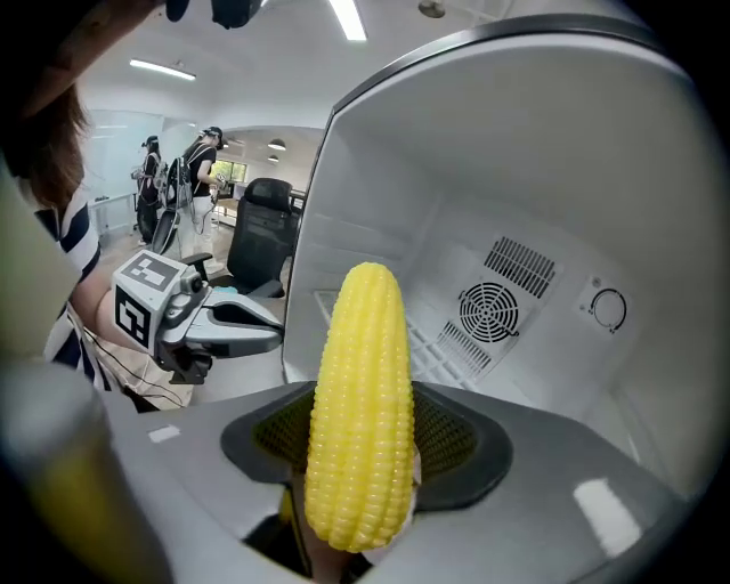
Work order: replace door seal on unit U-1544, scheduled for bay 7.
For this image, determine the depth of point column 438, row 322.

11.3 inches

How far into the scene is the round slatted fan vent at column 487, row 310, counting from the camera?

8.6 inches

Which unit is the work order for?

U-1544

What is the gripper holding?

a yellow corn cob

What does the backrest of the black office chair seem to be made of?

mesh fabric

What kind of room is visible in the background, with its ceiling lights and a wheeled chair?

an office or lab

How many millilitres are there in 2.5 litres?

2,500 millilitres

What's the z-distance of point column 481, row 387 from the camera?

8.4 inches

